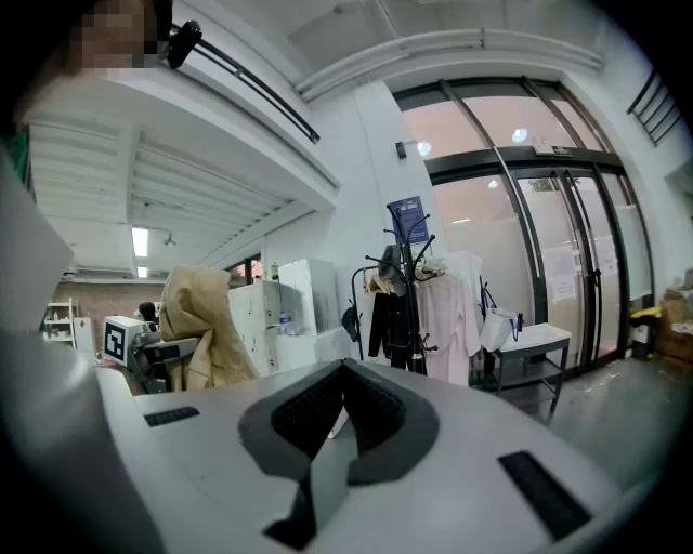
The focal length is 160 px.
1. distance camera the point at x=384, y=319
About 1.40 metres
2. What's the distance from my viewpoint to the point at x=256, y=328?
About 1.41 metres
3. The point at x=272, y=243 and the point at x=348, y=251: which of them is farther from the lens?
The point at x=272, y=243
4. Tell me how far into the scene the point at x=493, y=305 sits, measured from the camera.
About 1.05 metres
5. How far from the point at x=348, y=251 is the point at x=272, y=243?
About 1.28 metres
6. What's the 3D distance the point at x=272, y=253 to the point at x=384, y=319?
About 1.82 metres
